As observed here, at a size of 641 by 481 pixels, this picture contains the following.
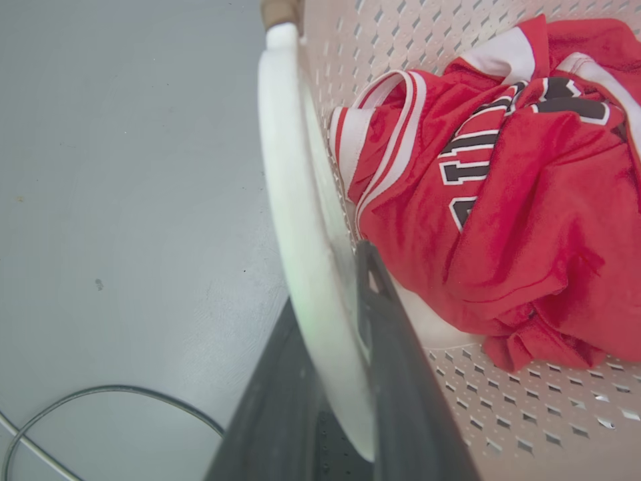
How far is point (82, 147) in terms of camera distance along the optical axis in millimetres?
336

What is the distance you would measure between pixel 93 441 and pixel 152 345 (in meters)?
0.129

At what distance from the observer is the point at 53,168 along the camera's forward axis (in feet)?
1.119

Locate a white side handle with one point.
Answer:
[301, 200]

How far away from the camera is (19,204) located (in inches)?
13.94

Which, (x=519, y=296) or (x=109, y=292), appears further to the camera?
(x=109, y=292)

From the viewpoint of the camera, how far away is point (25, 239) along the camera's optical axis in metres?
0.365

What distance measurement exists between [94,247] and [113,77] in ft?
0.576

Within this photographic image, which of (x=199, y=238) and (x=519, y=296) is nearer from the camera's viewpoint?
(x=519, y=296)

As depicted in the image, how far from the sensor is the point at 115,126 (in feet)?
1.085

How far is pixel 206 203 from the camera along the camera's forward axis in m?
0.347

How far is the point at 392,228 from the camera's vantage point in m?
0.222

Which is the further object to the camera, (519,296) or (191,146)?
(191,146)

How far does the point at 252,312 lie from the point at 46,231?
23.2 centimetres

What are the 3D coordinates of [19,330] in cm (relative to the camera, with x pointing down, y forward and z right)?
(10.2, 39.2, -34.2)

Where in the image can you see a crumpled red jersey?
[527,220]

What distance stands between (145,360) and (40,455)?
17.0 centimetres

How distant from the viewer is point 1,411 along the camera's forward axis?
39.7cm

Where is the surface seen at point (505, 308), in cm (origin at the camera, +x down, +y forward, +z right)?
(4.2, 19.1, 11.3)
